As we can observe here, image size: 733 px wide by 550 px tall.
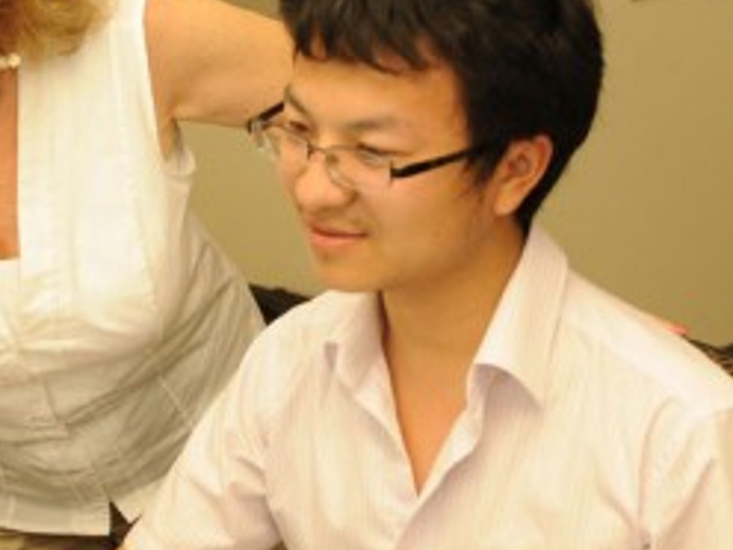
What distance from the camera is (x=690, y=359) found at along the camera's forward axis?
1.34 meters

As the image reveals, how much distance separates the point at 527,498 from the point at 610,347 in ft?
0.39

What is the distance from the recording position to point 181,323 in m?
1.89

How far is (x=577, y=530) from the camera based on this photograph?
132 cm

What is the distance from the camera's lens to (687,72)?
350 centimetres

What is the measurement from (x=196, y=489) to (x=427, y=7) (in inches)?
17.8

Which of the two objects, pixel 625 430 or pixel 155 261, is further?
pixel 155 261

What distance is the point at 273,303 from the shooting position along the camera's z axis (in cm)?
228

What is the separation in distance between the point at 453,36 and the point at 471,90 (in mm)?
38

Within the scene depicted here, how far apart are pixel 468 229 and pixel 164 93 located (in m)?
0.54

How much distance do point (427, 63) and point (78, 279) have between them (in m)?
0.57

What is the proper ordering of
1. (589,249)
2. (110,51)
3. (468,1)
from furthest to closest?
1. (589,249)
2. (110,51)
3. (468,1)

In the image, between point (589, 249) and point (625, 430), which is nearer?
point (625, 430)

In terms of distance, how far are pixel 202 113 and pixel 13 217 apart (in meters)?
0.21

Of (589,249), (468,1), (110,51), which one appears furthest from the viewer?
(589,249)

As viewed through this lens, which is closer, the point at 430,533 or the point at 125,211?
the point at 430,533

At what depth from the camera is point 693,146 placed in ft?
11.7

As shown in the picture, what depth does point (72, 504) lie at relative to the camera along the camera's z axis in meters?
1.88

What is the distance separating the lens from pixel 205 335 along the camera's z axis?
193 centimetres

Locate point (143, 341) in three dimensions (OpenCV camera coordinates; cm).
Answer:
(-21, 6, 182)

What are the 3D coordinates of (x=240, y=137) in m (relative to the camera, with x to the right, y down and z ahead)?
(-0.26, -0.28, 3.96)

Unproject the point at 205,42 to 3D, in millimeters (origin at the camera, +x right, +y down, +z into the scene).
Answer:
(-151, -216, 1806)

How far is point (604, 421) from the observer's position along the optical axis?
4.34 feet
